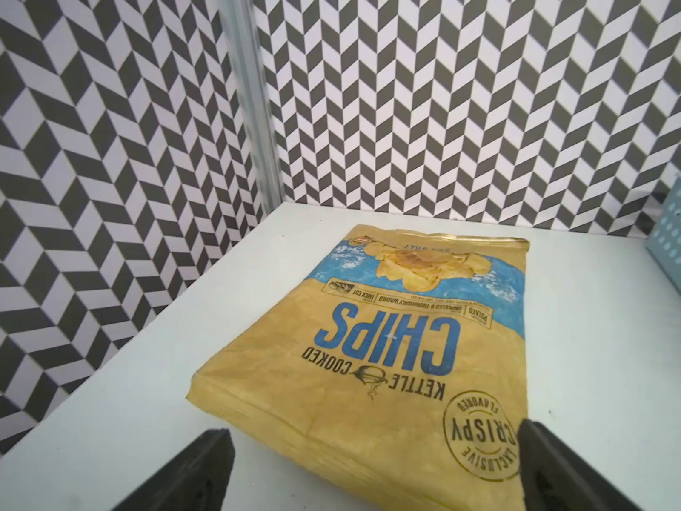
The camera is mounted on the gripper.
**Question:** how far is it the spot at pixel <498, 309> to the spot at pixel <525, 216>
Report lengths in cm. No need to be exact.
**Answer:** ~24 centimeters

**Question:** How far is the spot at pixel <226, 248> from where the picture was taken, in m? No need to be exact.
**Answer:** ~0.46 meters

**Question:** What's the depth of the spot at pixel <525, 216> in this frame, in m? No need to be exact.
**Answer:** ~0.42 meters

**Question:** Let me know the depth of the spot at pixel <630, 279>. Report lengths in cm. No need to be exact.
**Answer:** ~31 centimeters

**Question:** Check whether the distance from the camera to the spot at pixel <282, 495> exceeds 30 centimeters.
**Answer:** no

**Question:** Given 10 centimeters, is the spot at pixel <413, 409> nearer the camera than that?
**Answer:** no

